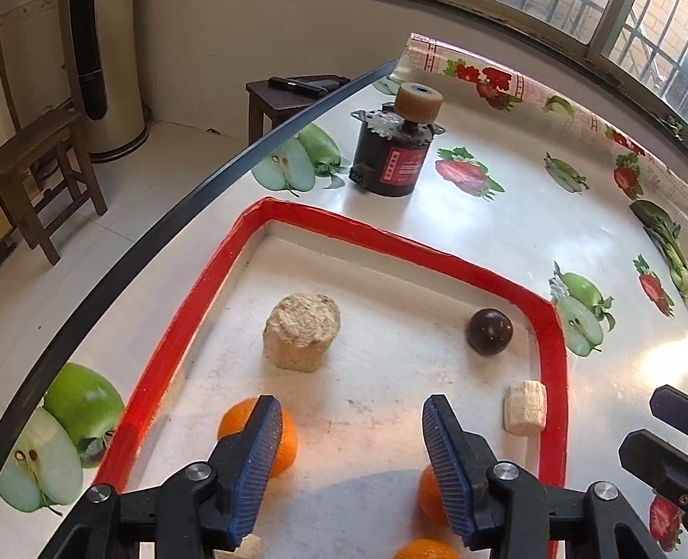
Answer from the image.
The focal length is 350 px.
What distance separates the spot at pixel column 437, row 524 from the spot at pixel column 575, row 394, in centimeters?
Approximately 13.7 cm
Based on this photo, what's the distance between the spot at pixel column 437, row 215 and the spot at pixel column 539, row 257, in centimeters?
Approximately 9.8 cm
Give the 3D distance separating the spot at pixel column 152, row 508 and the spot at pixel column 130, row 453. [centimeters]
Approximately 7.5 cm
